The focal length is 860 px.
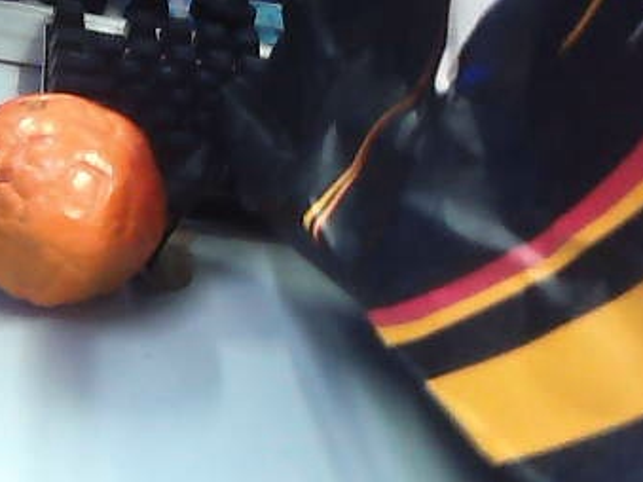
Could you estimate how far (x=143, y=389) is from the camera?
304mm

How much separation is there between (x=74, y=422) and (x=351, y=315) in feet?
0.456

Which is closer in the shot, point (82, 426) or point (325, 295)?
point (82, 426)

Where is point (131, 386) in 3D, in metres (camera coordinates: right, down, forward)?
(-0.068, 0.052, 0.304)

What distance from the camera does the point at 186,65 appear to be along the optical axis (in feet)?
1.474

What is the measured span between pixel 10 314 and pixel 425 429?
0.164m

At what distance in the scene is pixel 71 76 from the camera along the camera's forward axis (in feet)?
1.359

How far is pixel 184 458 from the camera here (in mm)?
284

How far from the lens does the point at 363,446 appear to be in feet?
1.027

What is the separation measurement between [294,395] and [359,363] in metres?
0.039

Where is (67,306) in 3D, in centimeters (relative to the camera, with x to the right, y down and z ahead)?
(-9.9, 2.5, 32.9)

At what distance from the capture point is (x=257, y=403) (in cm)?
31.6

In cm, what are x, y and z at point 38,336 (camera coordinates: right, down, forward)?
(-10.4, 3.5, 31.1)

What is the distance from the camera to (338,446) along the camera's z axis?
30.9 centimetres

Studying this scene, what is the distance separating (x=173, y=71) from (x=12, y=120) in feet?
0.507

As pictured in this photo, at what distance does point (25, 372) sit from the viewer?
0.964ft

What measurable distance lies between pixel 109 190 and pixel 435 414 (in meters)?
0.154

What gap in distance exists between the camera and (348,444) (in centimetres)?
31.2

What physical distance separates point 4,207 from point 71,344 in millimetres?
57
